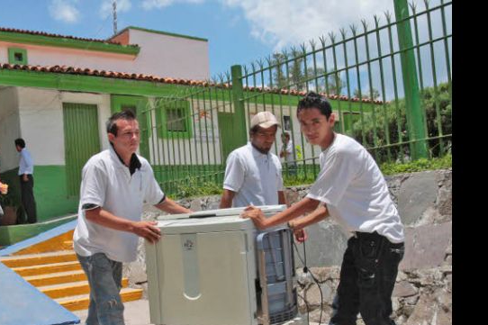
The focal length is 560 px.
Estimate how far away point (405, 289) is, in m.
5.12
